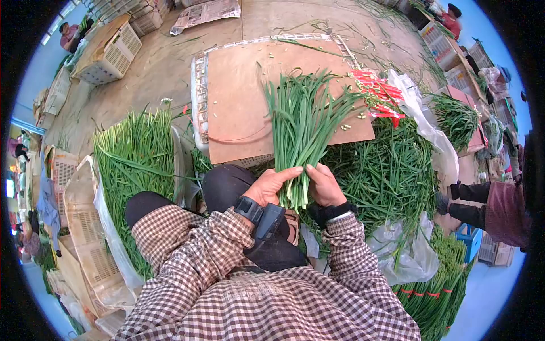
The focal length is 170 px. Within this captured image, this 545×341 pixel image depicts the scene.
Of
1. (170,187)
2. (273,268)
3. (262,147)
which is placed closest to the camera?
(273,268)

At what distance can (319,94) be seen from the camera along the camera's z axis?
44.2cm

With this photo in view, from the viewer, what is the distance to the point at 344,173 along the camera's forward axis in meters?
0.61

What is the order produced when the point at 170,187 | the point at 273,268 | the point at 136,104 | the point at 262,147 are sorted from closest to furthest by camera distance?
the point at 273,268 → the point at 262,147 → the point at 170,187 → the point at 136,104

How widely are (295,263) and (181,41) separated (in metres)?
1.50

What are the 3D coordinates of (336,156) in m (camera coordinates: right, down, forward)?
(0.247, -0.071, 0.633)

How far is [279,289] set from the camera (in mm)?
213

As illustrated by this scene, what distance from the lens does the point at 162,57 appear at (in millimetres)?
860

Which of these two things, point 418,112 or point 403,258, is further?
point 403,258

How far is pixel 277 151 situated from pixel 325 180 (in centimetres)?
12.5

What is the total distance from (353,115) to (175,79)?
103.1 centimetres

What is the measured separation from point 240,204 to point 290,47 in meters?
0.52

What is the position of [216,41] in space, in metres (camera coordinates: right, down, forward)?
(-0.375, -0.904, 0.881)

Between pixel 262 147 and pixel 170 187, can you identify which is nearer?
pixel 262 147

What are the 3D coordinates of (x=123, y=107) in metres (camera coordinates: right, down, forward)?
(-1.046, -0.473, 0.828)

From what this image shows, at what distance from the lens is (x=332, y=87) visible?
1.462ft

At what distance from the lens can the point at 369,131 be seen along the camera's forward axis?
0.44 m

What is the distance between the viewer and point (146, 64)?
83.9 centimetres

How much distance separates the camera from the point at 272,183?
1.095 feet

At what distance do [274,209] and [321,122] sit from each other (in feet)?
0.84

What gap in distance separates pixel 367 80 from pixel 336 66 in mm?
120

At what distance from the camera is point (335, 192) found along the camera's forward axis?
0.34 meters

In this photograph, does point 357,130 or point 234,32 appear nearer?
point 357,130
